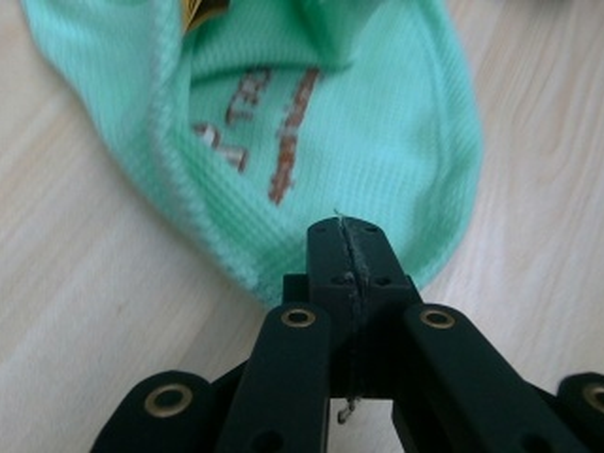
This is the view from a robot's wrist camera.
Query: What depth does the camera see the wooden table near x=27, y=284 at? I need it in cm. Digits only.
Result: 11.3
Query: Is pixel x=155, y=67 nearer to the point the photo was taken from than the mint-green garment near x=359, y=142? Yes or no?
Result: yes
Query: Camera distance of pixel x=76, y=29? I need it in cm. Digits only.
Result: 13.1
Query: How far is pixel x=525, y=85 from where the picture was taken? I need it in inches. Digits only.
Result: 6.5
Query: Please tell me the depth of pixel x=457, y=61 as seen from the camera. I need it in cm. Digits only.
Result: 16.5
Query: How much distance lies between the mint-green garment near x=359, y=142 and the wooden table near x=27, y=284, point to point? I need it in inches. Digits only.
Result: 4.4
